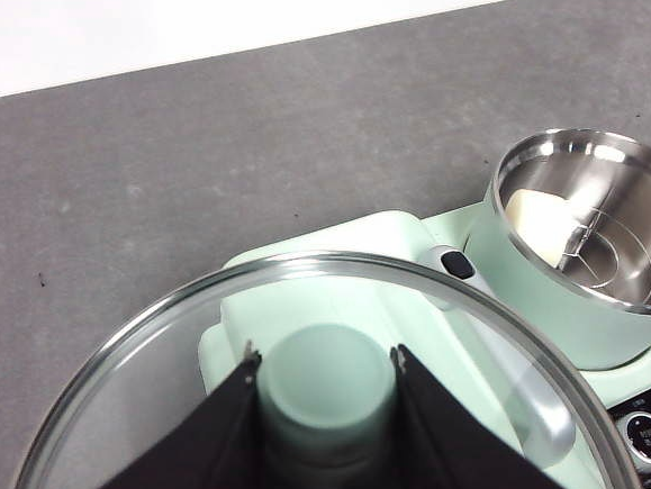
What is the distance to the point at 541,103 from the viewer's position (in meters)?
0.632

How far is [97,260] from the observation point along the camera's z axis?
460 mm

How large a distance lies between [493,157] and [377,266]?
1.407 feet

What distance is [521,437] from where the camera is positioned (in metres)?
0.223

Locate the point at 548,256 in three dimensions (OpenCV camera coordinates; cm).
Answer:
(14.6, 0.8, 33.6)

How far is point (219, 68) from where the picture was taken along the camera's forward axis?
2.105 ft

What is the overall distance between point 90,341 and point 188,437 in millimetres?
373

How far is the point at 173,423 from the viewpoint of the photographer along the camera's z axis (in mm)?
164

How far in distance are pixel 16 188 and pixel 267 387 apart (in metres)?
0.506

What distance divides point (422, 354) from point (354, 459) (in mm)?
111

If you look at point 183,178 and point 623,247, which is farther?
point 183,178

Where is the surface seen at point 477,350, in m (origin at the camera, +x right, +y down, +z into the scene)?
(0.054, 0.038, 0.183)

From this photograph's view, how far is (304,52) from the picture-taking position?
0.672 m

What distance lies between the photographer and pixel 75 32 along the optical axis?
568 millimetres

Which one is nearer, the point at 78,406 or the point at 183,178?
the point at 78,406

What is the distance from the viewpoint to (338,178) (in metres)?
0.538
